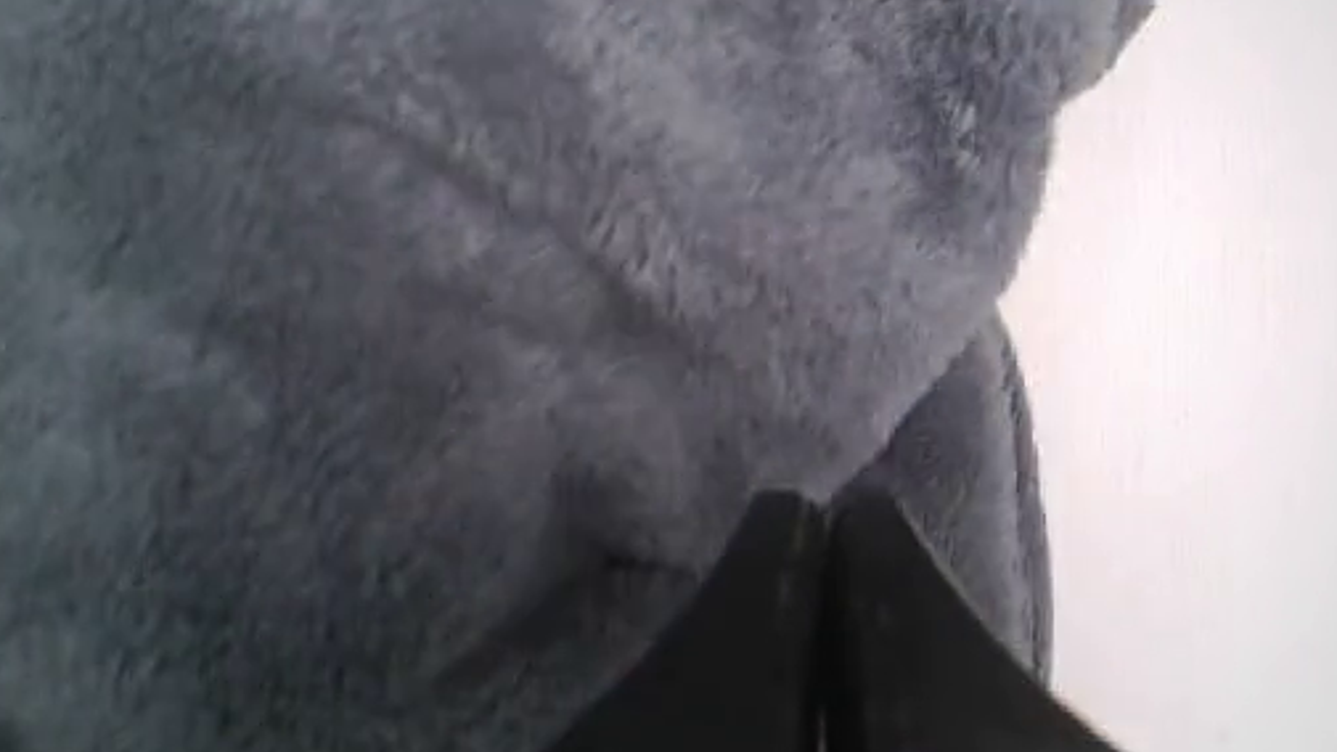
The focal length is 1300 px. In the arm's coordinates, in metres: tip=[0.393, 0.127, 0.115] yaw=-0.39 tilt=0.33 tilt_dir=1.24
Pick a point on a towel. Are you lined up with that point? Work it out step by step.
Towel: at (507, 117)
Going straight down, the gripper lands at: (815, 450)
Error right in the picture ≈ -0.040 m
Error up in the picture ≈ 0.054 m
Picture right, in the arm's axes = (cos(yaw), sin(yaw)) = (cos(-0.39), sin(-0.39)) = (0.925, -0.380)
Picture up, in the arm's axes = (-sin(yaw), cos(yaw)) = (0.380, 0.925)
Move = error right × picture right + error up × picture up = -0.040 × (0.925, -0.380) + 0.054 × (0.380, 0.925) = (-0.016, 0.065) m
New position = tip + move = (0.393, 0.127) + (-0.016, 0.065) = (0.377, 0.192) m
Distance to move = √((-0.016)² + 0.065²) = 0.067 m
Lined up (within 0.02 m)? 0.067 ≥ 0.02, so no
